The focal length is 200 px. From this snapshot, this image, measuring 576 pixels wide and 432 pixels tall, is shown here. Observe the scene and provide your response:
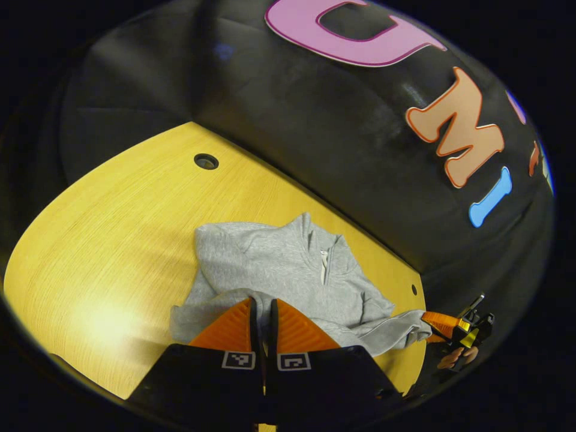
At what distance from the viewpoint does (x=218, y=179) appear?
342 mm

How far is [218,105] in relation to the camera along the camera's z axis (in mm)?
330

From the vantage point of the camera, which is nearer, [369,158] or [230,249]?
[230,249]

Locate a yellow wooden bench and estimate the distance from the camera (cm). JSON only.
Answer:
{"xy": [111, 240], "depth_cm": 16.1}

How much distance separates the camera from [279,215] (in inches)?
14.78

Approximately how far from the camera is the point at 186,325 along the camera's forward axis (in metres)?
0.14

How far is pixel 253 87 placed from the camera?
29.2 cm

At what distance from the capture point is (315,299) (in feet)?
0.92

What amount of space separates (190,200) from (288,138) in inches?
9.68

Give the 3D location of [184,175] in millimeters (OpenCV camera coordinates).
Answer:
(-182, -83, 299)

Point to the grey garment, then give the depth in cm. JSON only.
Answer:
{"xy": [274, 270], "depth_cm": 27.2}

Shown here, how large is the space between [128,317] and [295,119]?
0.45m

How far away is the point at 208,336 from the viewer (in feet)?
0.25

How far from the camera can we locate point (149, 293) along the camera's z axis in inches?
6.18

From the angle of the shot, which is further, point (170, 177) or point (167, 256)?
point (170, 177)

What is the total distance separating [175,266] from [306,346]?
0.634ft

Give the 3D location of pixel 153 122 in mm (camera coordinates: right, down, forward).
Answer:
(-279, -231, 288)

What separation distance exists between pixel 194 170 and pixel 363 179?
0.36 meters

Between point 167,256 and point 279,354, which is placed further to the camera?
point 167,256
